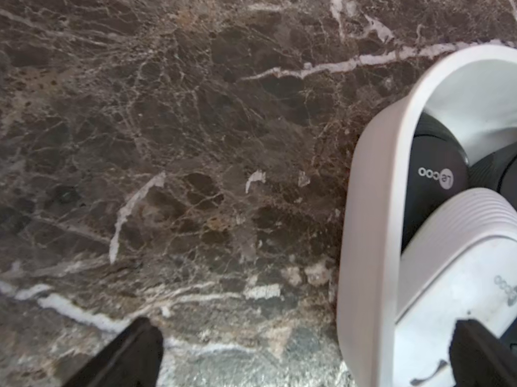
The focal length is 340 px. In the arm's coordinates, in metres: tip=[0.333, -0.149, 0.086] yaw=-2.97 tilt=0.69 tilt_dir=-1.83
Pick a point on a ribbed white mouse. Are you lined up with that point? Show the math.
Ribbed white mouse: pixel (466, 278)
Going straight down, the gripper lands at: (259, 279)
Error right in the image ≈ 0.068 m
Error up in the image ≈ 0.006 m
Image right, in the arm's axes = (cos(yaw), sin(yaw)) = (cos(-2.97), sin(-2.97)) = (-0.985, -0.171)
Image up, in the arm's axes = (-sin(yaw), cos(yaw)) = (0.171, -0.985)
Move = error right · image right + error up · image up = 0.068 · (-0.985, -0.171) + 0.006 · (0.171, -0.985) = (-0.066, -0.018) m
Goal = tip + move = (0.333, -0.149) + (-0.066, -0.018) = (0.267, -0.167) m
Length of the move = √((-0.066)² + (-0.018)²) = 0.068 m
Lined up (within 0.02 m)? 0.068 ≥ 0.02, so no
